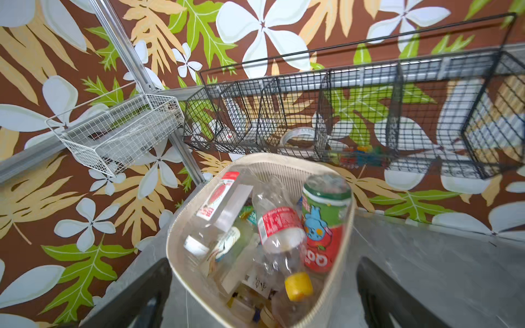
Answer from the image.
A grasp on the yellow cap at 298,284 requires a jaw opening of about 3 cm.
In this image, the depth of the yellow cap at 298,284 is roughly 22 cm.
